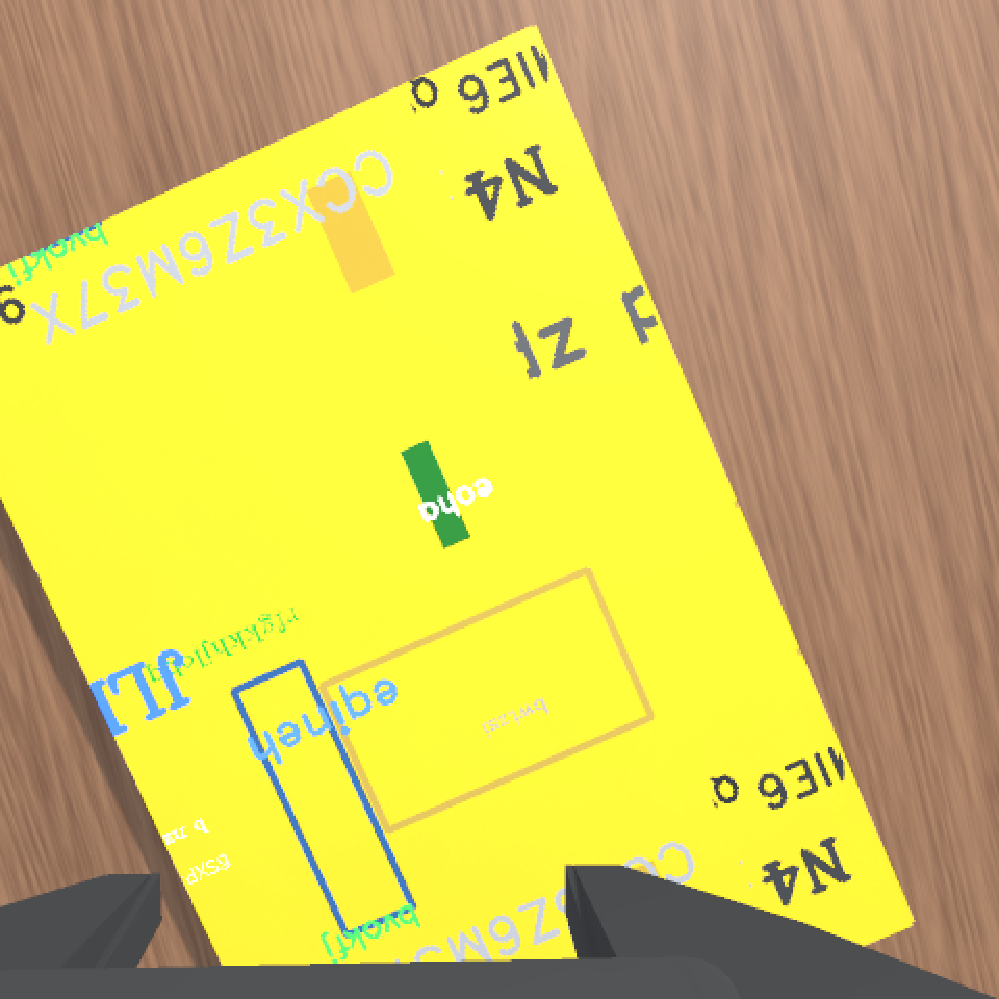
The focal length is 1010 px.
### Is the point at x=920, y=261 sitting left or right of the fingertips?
right

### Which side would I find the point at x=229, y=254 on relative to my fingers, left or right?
left

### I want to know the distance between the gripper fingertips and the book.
8.1 centimeters

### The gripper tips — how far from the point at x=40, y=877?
13.5 centimeters

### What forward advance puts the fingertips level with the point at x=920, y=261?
9.9 centimeters

